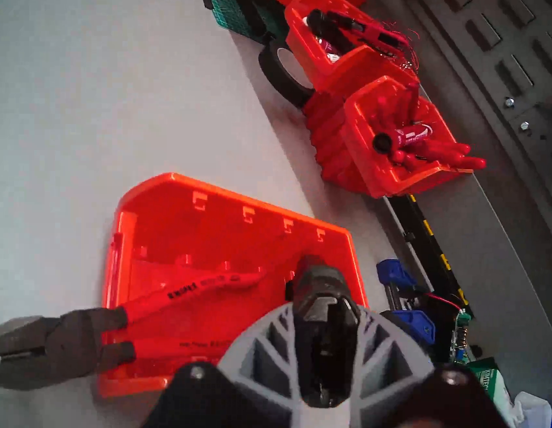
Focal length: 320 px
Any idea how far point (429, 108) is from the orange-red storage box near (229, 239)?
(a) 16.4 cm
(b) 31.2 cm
(b) 31.2 cm
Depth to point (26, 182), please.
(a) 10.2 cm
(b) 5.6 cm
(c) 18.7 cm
(c) 18.7 cm
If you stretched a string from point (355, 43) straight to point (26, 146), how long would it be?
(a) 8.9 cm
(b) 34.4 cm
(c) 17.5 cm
(b) 34.4 cm
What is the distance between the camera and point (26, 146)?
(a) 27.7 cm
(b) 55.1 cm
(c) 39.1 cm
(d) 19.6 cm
(d) 19.6 cm
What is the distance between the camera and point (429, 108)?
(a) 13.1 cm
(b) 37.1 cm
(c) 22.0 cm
(b) 37.1 cm
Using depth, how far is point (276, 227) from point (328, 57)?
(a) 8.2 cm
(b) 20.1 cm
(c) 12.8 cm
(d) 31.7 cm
(b) 20.1 cm
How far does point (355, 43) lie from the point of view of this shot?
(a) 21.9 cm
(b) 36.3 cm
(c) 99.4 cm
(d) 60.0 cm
(b) 36.3 cm
